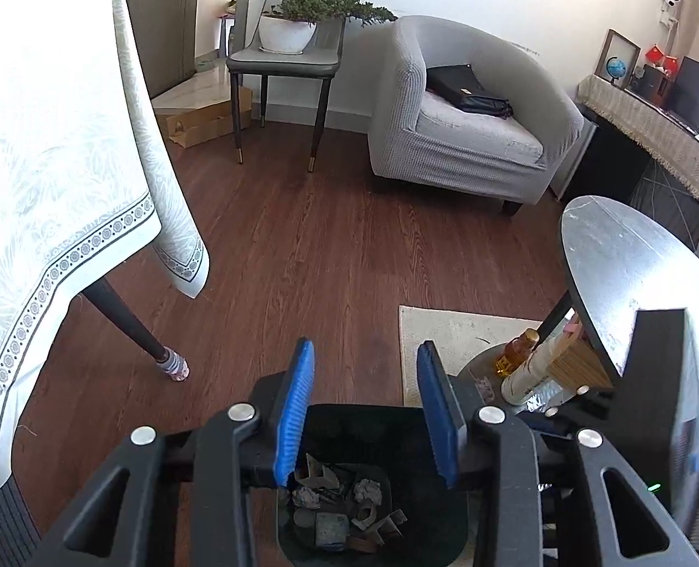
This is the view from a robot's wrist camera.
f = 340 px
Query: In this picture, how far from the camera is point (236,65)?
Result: I'd estimate 97.5 cm.
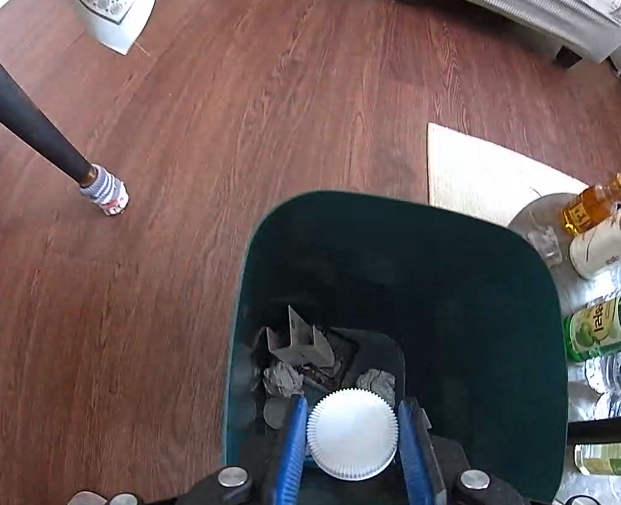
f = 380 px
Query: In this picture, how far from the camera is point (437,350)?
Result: I'd estimate 39.3 cm.
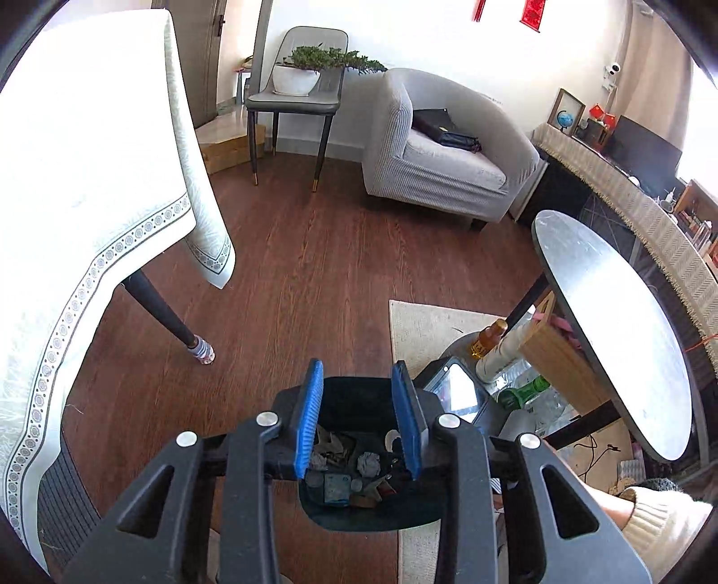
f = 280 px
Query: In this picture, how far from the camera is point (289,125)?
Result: I'd estimate 137.7 cm.
